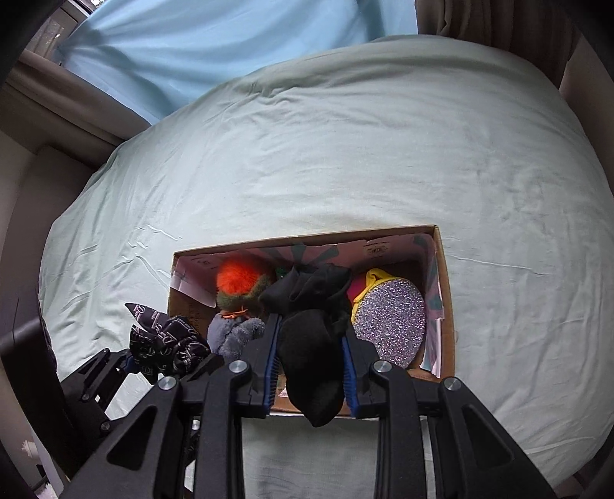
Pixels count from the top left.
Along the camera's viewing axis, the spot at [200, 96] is 0.539 meters out.
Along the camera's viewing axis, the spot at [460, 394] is 0.057 meters out.
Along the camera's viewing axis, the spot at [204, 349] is 0.155 meters out.
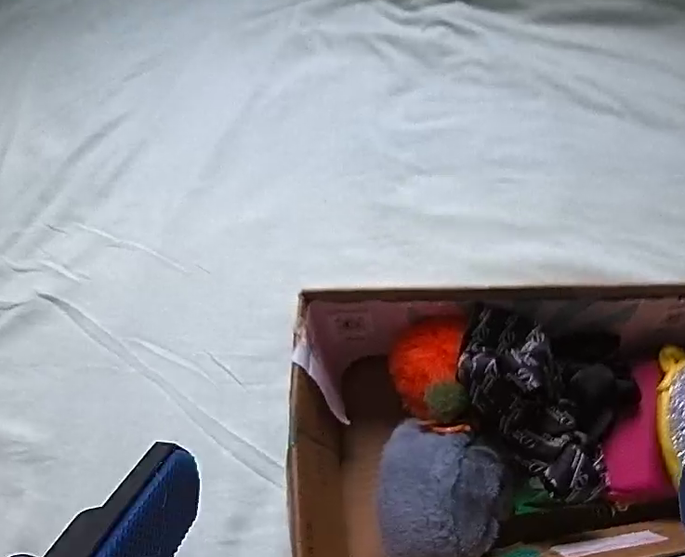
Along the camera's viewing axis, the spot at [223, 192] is 0.499 meters out.
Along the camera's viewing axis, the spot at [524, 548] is 0.306 meters out.
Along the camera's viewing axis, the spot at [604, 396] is 0.323 meters out.
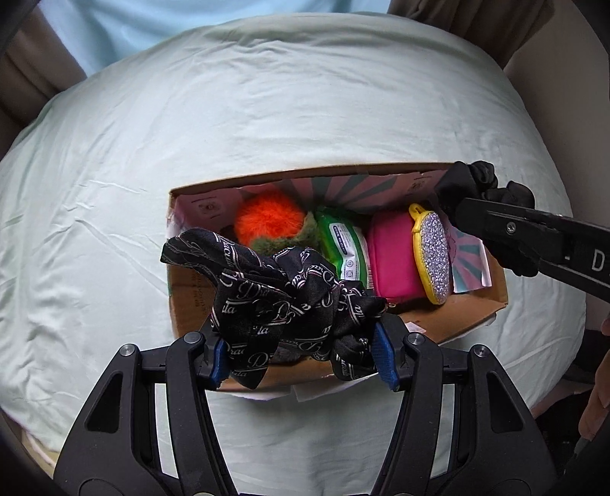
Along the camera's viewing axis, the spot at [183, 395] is 0.045 meters out.
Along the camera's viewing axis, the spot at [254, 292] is 0.076 meters out.
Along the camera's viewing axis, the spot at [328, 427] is 0.211 meters out.
